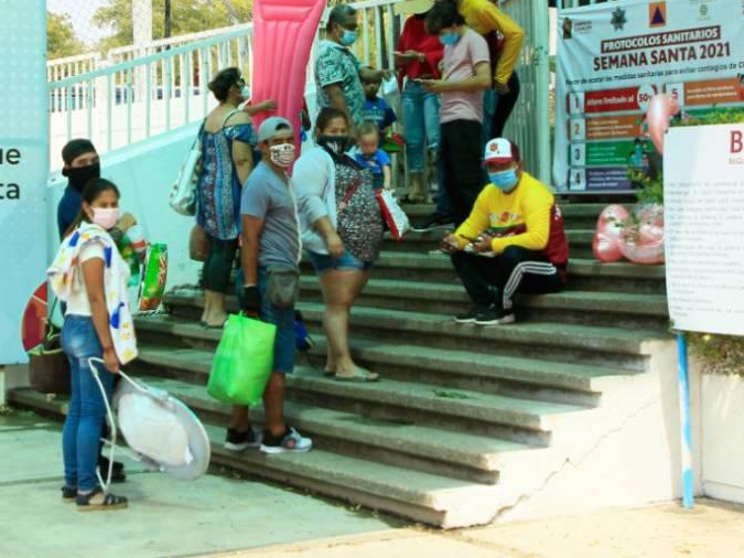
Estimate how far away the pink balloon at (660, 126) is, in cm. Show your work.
Endpoints: (675, 97), (654, 147)
Real span ≈ 28.4 cm
Span in the image = √((675 - 654)² + (147 - 97)²) = 54 px
Focal length ≈ 1450 px
Distance from the camera = focal length × real span / span in the image = 1450 × 28.4 / 54 = 762.6 cm
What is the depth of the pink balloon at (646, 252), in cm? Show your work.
Endpoints: (623, 252), (664, 252)
Real span ≈ 22.6 cm
Span in the image = 664 - 623 = 41 px
Distance from the camera = focal length × real span / span in the image = 1450 × 22.6 / 41 = 799.3 cm
